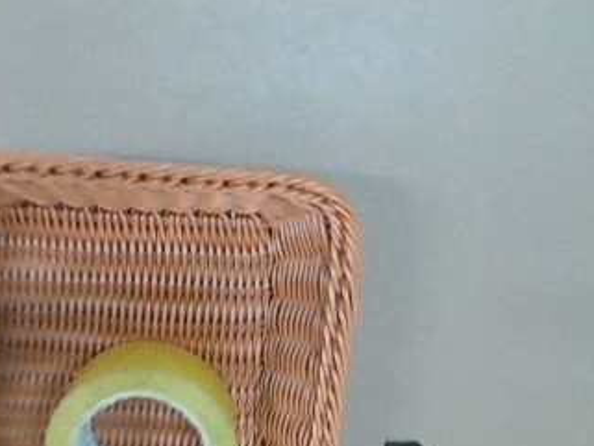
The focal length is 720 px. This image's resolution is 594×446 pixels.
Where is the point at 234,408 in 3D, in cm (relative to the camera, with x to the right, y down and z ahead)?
(-4.0, 11.6, 45.3)

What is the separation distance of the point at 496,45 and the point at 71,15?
0.829ft

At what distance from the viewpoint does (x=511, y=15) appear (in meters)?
0.437

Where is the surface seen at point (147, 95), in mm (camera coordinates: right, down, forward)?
(-89, -75, 413)

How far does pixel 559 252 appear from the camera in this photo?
467 mm

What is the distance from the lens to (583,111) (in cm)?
45.4

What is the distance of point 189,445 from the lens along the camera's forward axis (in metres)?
0.452

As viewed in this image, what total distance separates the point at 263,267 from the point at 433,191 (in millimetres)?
114

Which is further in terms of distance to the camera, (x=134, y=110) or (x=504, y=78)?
(x=504, y=78)

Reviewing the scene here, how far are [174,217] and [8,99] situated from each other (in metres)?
0.120

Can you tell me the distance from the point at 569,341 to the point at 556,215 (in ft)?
0.270

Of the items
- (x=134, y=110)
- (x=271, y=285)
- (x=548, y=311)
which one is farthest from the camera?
(x=548, y=311)

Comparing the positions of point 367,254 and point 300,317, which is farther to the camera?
point 367,254

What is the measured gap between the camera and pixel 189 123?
42.0cm

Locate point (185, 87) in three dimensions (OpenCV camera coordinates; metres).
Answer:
(-0.066, -0.080, 0.416)

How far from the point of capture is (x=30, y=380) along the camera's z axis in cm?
43.1

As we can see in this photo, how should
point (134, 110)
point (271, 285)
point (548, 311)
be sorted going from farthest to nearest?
point (548, 311), point (271, 285), point (134, 110)

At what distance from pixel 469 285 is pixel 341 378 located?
11.5 centimetres

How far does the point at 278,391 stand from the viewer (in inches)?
17.39

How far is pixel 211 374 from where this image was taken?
43.6 centimetres

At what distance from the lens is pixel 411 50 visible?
43.2 cm

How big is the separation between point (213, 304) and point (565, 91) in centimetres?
25.0

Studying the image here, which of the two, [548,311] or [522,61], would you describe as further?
[548,311]
